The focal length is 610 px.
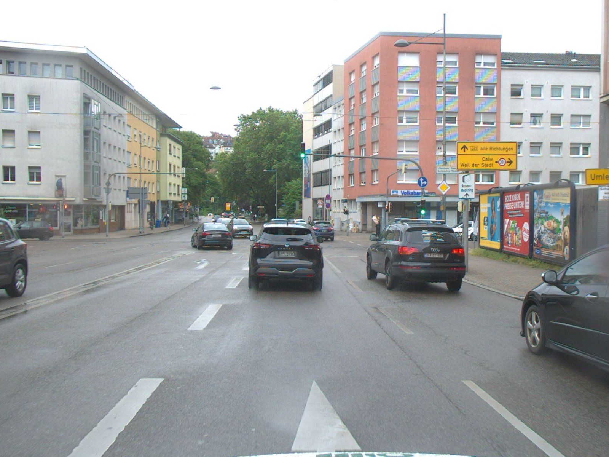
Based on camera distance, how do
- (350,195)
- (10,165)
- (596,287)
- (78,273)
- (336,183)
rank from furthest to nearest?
(336,183) > (350,195) > (10,165) > (78,273) > (596,287)

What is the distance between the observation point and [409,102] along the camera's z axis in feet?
198

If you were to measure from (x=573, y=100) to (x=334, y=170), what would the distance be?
29158mm

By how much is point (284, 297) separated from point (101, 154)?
49965mm

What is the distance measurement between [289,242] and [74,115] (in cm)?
4689

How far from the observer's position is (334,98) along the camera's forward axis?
78.5m

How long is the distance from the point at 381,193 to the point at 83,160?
1101 inches

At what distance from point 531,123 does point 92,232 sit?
44685 mm

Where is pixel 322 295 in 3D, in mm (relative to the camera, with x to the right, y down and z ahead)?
(413, 1477, 14172)

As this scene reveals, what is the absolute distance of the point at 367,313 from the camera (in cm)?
1139

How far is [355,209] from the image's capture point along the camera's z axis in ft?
230

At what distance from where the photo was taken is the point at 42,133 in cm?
5478

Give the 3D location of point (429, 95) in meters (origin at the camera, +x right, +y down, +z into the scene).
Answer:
(12.37, -12.51, 60.35)

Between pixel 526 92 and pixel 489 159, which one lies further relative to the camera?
pixel 526 92

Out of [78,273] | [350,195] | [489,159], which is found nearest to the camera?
[78,273]

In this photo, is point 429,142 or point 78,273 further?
point 429,142

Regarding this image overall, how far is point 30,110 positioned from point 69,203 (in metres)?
8.33

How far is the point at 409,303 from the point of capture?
13.1 meters

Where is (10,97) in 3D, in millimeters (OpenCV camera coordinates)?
(-25311, -10757, 54190)

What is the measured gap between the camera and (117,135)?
67357 mm

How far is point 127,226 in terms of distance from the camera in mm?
72318

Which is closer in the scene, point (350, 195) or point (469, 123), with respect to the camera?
point (469, 123)

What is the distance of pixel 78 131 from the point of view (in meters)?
55.5
